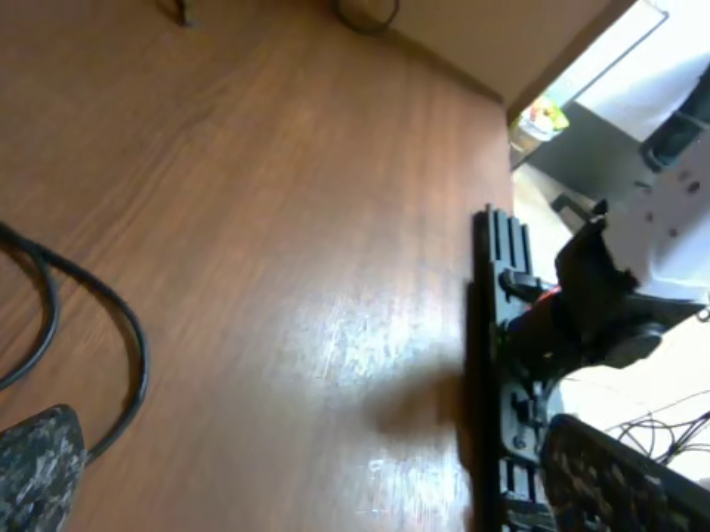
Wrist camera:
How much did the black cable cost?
The photo can't tell me that.
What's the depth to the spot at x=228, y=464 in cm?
around 29.5 centimetres
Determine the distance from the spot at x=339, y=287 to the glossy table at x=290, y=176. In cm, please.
around 12.8 centimetres
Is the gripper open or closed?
It looks open.
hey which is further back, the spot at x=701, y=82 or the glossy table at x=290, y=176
the spot at x=701, y=82
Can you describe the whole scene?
The camera looks down at a shiny brown wood-grain surface with a black cable looping across its left side. On the right, black and white mechanical parts sit by a dark ridged rail at the edge of the surface. Beyond them is a bright floor with tangled thin wires, and dark speckled gripper tips show at the bottom corners.
